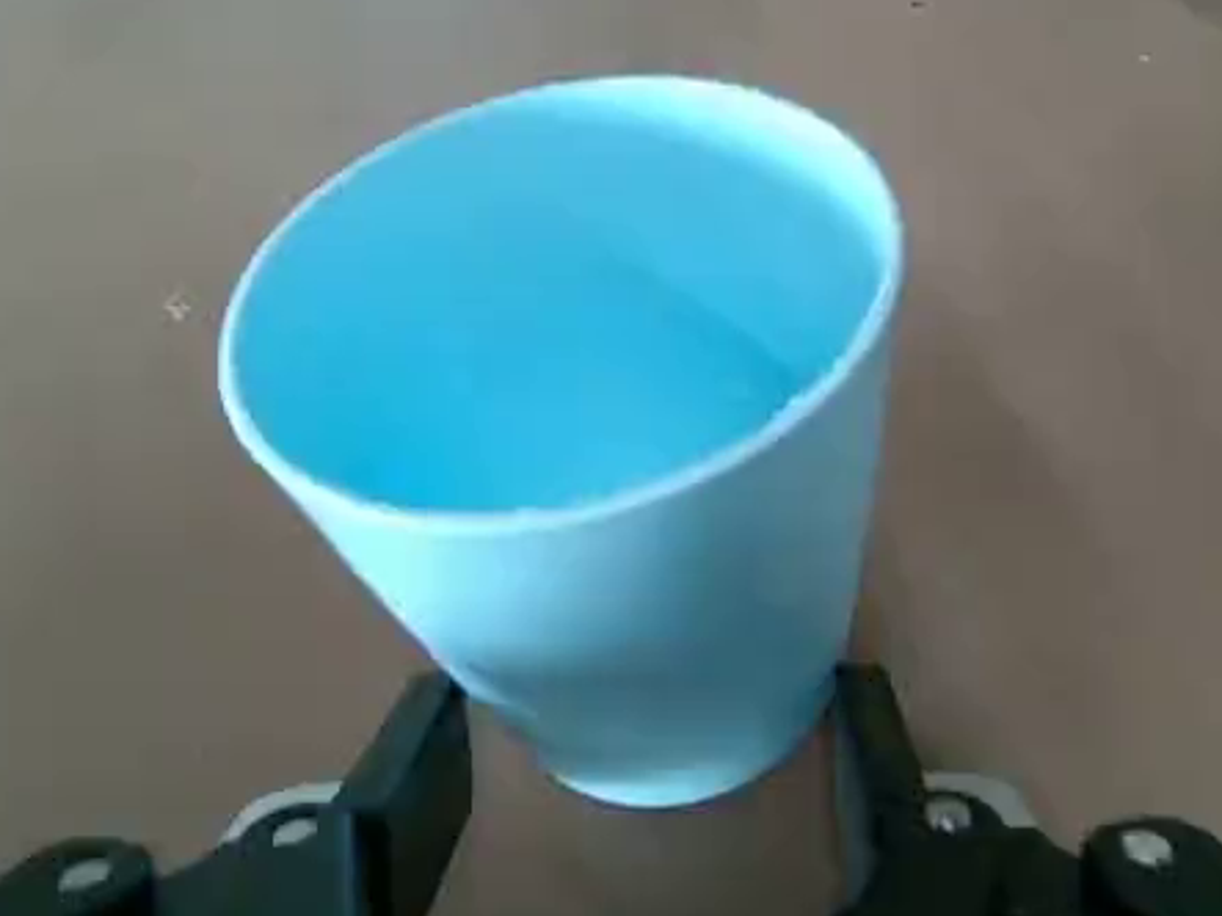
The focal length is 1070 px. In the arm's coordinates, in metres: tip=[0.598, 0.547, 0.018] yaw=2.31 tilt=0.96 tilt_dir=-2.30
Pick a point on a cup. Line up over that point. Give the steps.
Cup: at (580, 415)
Where the gripper would land: (674, 745)
Error right in the image ≈ -0.005 m
Error up in the image ≈ 0.027 m
Image right, in the arm's axes = (cos(yaw), sin(yaw)) = (cos(2.31), sin(2.31)) = (-0.674, 0.739)
Image up, in the arm's axes = (-sin(yaw), cos(yaw)) = (-0.739, -0.674)
Move = error right * image right + error up * image up = -0.005 * (-0.674, 0.739) + 0.027 * (-0.739, -0.674) = (-0.017, -0.022) m
New position = tip + move = (0.598, 0.547) + (-0.017, -0.022) = (0.581, 0.525) m
Length of the move = sqrt((-0.017)^2 + (-0.022)^2) = 0.028 m
Already lined up (within 0.02 m)? 0.028 >= 0.02, so no
